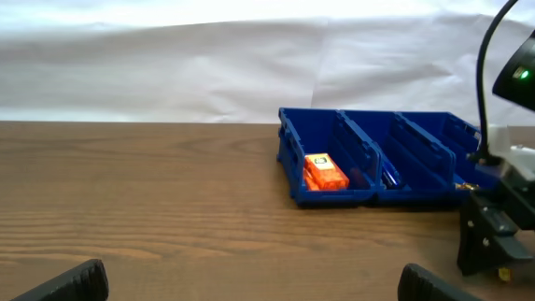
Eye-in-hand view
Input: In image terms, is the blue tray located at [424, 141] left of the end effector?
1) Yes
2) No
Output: 2
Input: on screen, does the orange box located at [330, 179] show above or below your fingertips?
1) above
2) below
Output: 1
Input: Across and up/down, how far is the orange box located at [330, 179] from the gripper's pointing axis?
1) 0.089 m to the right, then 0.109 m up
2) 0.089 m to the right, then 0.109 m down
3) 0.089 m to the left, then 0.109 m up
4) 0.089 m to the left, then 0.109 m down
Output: 2
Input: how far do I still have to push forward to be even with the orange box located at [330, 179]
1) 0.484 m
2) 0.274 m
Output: 2
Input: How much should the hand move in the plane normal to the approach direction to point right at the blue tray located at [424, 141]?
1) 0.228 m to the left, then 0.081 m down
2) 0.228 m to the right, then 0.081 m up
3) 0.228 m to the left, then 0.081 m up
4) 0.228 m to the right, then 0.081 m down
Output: 4
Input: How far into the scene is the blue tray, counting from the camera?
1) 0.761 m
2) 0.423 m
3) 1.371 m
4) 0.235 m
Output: 2
